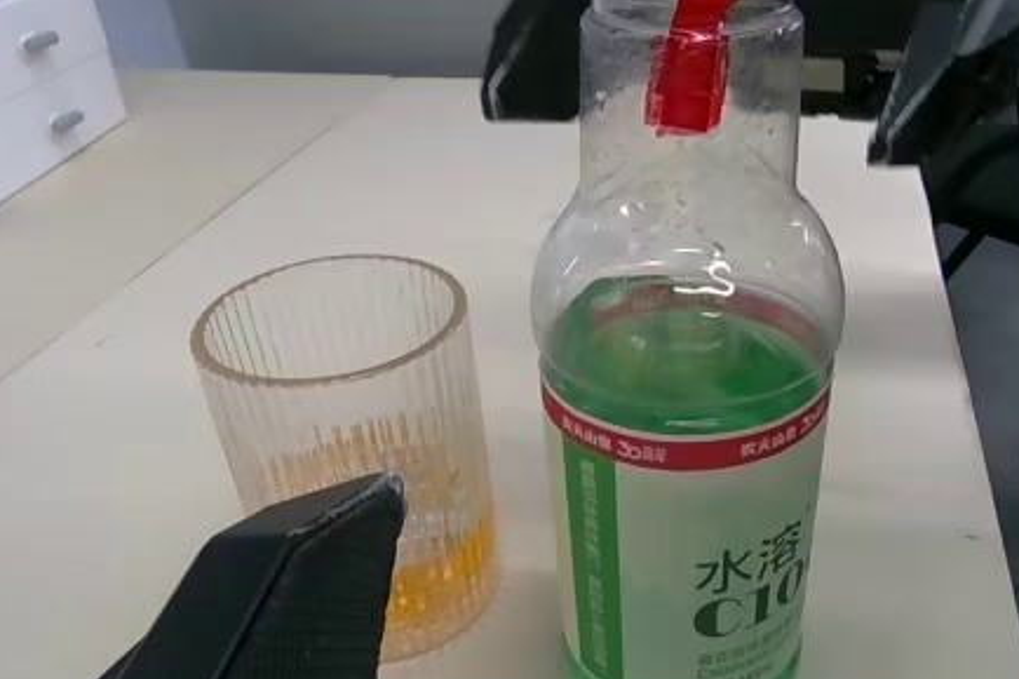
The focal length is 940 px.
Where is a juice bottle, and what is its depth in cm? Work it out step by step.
Pixel: (686, 283)
Edge pixels: (534, 304), (841, 304)
Size in the image = 841 - 534 = 307 px
Actual size ≈ 5.9 cm
Distance = focal length × actual size / size in the image = 940 × 5.9 / 307 = 18.1 cm
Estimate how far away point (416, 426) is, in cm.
23.0
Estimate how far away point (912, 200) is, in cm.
50.5
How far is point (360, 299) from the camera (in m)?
0.270
